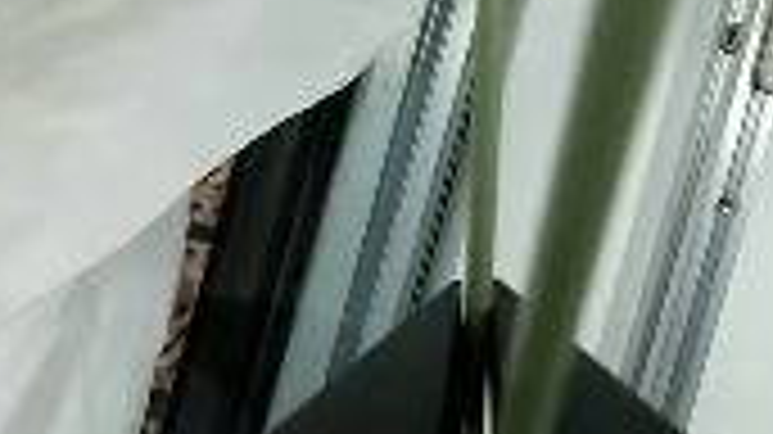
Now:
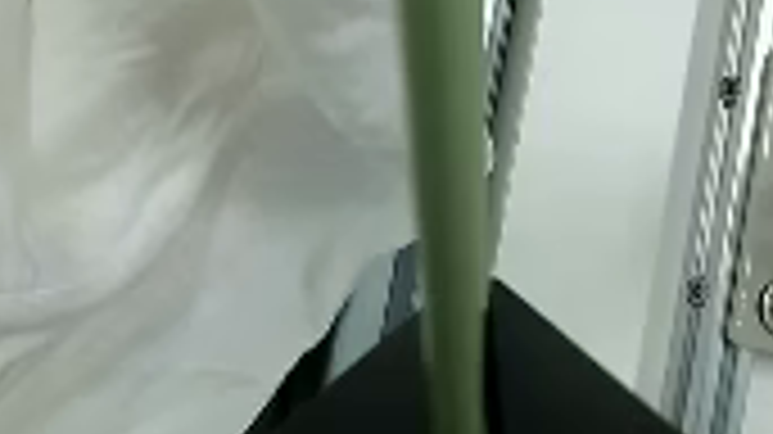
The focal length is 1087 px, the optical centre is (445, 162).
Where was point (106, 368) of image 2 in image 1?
[148, 11]
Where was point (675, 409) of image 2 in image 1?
[694, 158]
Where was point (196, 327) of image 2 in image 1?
out of view
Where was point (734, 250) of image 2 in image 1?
out of view
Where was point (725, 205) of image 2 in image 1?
out of view
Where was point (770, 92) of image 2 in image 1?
out of view
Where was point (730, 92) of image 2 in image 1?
out of view
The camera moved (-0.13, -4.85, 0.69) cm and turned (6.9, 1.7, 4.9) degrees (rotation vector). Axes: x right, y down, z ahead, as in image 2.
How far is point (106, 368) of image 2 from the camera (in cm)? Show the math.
In image 1: (148, 11)
Lens distortion: small
Without the rotation = (148, 11) rotated by (-6.9, -1.7, -4.9) degrees = (109, 169)
Disparity in y = 169 − 368 = -199 px
Pixels from centre = 169 − 162 = 7 px
Depth = (focal length × move down − pixels from centre × move ahead) ÷ disparity = (1087 × (-4.85) − 7 × 0.69) ÷ (-199) = (-5271.95 − 4.83) ÷ (-199) = -5276.78 ÷ (-199) = 26.5 cm
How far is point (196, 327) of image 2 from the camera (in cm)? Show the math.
In image 1: out of view, so can't triangulate
Estimated depth ≈ 28.2 cm
